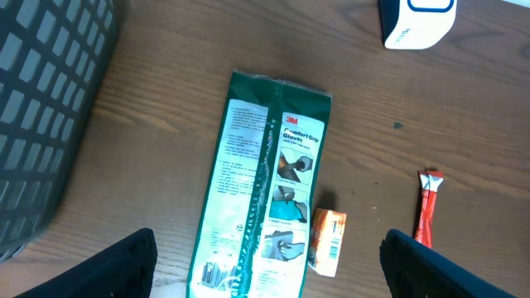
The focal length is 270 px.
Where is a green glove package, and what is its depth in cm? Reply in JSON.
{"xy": [249, 259], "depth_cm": 31.1}
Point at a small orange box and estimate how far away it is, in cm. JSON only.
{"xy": [328, 226], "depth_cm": 32.1}
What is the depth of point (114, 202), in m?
0.34
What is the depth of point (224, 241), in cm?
31.0
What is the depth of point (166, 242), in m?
0.34
